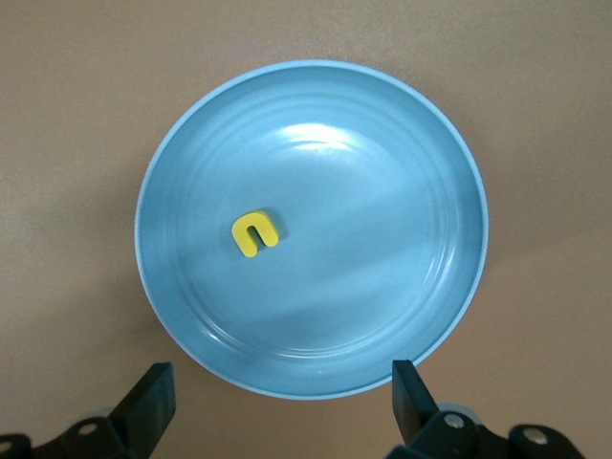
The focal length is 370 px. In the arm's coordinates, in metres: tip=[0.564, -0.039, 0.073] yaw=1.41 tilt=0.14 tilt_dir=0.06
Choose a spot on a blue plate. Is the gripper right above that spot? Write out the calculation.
Blue plate: at (361, 176)
Going straight down, the gripper lands at: (286, 296)
Error right in the image ≈ 0.048 m
Error up in the image ≈ 0.075 m
Image right, in the arm's axes = (cos(yaw), sin(yaw)) = (cos(1.41), sin(1.41)) = (0.160, 0.987)
Image up, in the arm's axes = (-sin(yaw), cos(yaw)) = (-0.987, 0.160)
Move = error right × image right + error up × image up = 0.048 × (0.160, 0.987) + 0.075 × (-0.987, 0.160) = (-0.066, 0.059) m
New position = tip + move = (0.564, -0.039) + (-0.066, 0.059) = (0.498, 0.020) m
Distance to move = √((-0.066)² + 0.059²) = 0.089 m
Lined up (within 0.02 m)? 0.089 ≥ 0.02, so no
